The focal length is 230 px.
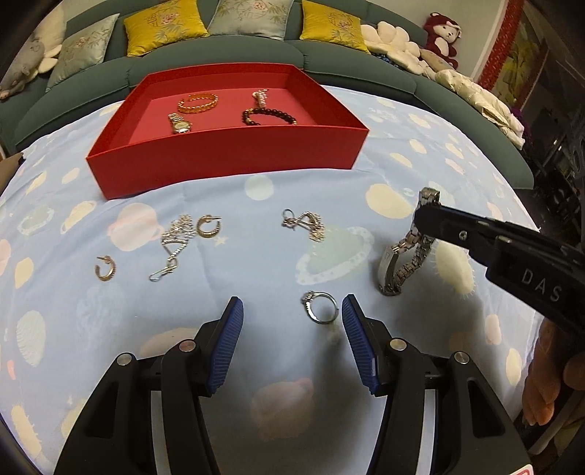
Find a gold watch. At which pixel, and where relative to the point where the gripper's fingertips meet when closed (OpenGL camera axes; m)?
(179, 124), offset (-0.128, 0.171, -0.073)

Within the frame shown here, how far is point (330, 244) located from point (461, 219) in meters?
0.09

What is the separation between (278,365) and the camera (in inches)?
4.40

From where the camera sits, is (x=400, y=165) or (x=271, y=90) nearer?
(x=400, y=165)

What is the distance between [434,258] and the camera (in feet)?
0.57

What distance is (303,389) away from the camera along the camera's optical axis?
0.11m

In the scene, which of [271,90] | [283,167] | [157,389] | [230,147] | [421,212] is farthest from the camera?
[271,90]

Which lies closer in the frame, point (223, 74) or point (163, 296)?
point (163, 296)

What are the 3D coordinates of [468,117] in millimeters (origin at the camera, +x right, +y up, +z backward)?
(832, 610, -704)

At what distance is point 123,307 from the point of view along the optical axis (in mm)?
108

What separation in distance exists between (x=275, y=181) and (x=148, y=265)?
11.9 cm

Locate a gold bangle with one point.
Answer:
(198,102)

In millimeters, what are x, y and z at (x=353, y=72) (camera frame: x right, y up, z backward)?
(262, 762, -759)

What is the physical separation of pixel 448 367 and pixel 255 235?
137 millimetres

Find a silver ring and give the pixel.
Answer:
[320, 306]

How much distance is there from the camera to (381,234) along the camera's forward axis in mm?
176

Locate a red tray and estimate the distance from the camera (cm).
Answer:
(219,160), 15.9 cm

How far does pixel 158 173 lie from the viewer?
0.15m

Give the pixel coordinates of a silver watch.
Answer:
(406, 252)

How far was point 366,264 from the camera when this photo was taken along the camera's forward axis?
0.518ft

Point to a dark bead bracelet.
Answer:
[268,116]

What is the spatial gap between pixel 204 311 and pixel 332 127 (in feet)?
0.53

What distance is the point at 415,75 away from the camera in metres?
0.96
